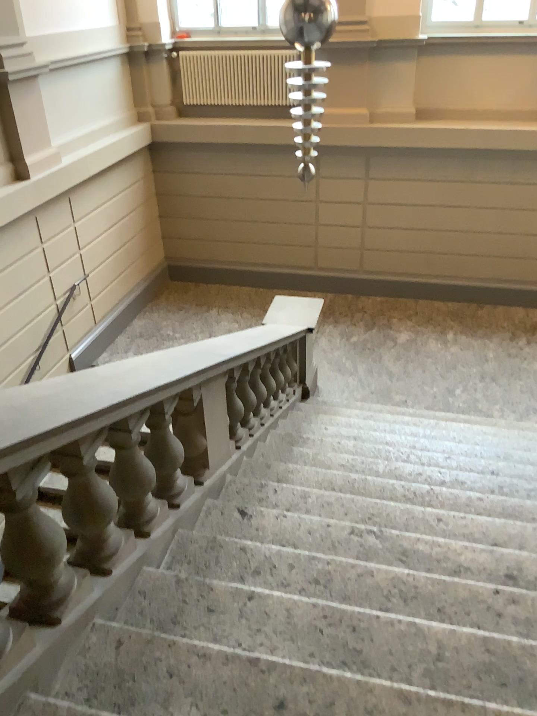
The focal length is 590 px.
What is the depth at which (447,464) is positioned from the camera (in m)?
3.88

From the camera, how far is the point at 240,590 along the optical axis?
2213 mm

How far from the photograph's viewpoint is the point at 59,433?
5.02 ft

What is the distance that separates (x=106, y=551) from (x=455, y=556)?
149 cm

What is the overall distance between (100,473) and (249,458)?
170 cm

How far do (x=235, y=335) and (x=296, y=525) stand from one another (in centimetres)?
117

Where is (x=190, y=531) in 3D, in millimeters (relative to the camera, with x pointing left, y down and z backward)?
(345, 810, -2650)

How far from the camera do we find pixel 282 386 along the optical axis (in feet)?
16.0

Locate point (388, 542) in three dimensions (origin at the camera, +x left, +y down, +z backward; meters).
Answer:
(-0.55, 0.88, -2.70)

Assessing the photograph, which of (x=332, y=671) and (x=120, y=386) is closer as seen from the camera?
(x=332, y=671)

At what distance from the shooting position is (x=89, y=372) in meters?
2.04

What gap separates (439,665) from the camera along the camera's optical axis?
187 cm

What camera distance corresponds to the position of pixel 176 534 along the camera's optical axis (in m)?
2.59

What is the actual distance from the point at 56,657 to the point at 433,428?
367 centimetres

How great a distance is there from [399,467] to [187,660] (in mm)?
2258

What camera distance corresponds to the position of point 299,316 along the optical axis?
14.6 feet

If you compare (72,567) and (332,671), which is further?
(72,567)

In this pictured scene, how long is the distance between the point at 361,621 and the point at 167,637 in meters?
0.67

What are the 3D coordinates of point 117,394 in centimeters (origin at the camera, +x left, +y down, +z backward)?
(48, 14, -188)

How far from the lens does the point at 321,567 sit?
2.45m
